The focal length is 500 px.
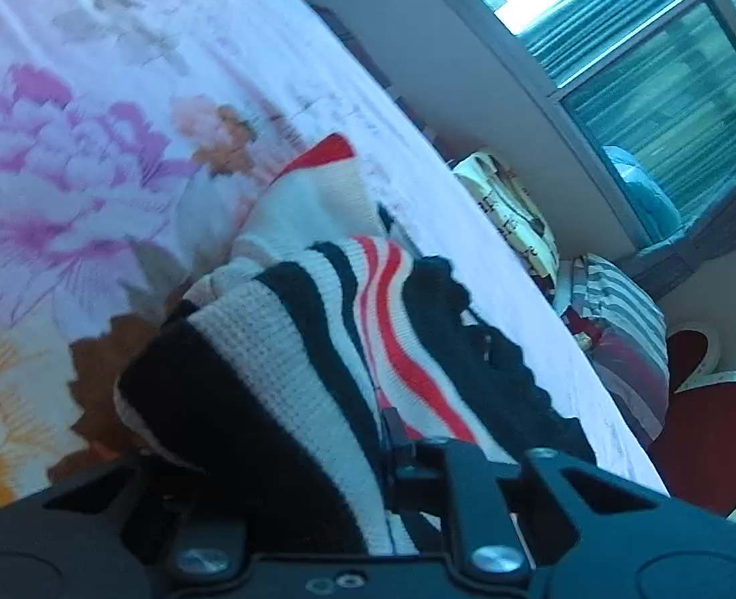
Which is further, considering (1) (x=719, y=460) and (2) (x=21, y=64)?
(1) (x=719, y=460)

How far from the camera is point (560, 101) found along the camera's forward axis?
69.66 inches

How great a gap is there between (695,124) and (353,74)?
6.801ft

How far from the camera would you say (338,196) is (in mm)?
248

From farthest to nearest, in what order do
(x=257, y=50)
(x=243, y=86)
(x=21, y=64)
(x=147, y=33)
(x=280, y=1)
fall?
(x=280, y=1), (x=257, y=50), (x=243, y=86), (x=147, y=33), (x=21, y=64)

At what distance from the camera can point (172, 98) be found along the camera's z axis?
22.3cm

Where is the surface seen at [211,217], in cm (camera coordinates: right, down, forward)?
(-6.6, -3.5, 20.2)

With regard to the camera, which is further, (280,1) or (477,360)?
(280,1)

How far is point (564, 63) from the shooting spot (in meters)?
1.789

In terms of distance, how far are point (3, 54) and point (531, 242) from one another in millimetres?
1390

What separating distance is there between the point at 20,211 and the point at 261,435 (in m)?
0.115

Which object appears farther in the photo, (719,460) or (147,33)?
(719,460)

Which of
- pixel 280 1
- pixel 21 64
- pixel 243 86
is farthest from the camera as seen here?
pixel 280 1

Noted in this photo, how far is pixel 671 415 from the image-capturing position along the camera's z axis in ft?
5.364

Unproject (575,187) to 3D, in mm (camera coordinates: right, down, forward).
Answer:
(837, -450, 1852)

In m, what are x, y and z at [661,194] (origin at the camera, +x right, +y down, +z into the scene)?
(1.469, -0.520, 2.141)

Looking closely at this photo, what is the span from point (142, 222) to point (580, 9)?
2.158m

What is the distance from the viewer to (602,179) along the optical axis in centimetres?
182.9

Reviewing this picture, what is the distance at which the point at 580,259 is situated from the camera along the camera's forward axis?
1.837m

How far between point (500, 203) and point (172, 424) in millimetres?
1412

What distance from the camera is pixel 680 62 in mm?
1658

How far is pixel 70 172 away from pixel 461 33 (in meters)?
1.867

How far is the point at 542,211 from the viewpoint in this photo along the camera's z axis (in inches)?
75.10
